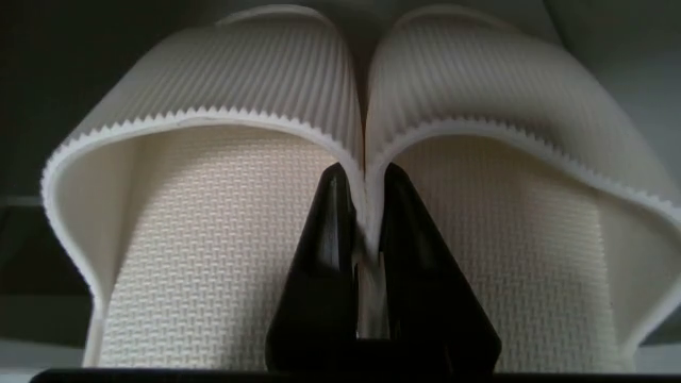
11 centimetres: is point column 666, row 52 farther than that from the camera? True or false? true
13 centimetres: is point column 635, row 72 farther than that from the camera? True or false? true
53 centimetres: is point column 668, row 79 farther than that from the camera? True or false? false
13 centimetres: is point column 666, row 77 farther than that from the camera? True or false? true
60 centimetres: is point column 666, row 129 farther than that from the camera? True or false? false
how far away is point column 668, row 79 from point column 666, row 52 approx. 20 millimetres
